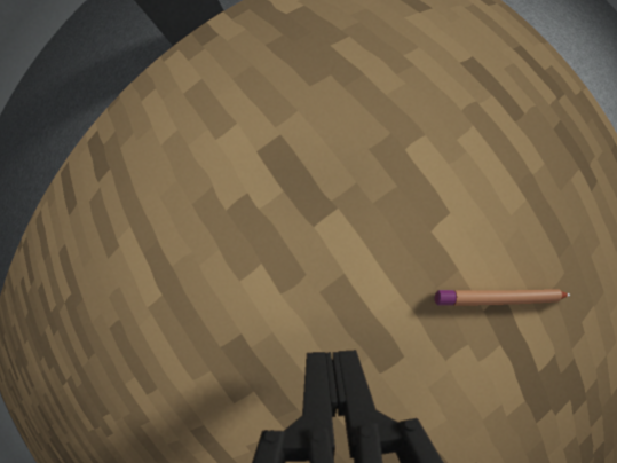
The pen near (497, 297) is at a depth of 13 centimetres.
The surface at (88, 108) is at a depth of 117 centimetres.
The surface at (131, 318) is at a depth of 17 centimetres.
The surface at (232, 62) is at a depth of 18 centimetres.
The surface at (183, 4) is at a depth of 72 centimetres.
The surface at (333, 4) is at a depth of 17 centimetres.
